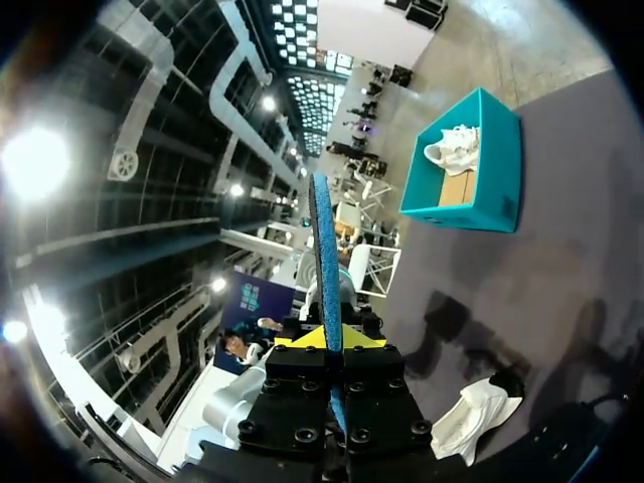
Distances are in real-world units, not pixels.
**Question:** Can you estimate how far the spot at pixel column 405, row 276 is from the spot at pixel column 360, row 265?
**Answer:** 1.04 m.

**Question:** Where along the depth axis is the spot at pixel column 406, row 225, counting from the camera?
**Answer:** 2.81 m.

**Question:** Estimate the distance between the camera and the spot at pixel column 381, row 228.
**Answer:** 3.66 m.

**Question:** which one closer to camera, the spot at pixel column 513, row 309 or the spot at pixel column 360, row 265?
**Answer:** The spot at pixel column 513, row 309.

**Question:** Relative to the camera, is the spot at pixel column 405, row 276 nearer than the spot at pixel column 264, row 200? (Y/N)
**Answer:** Y.

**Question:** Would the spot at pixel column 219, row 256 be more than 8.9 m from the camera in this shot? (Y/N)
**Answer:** N.

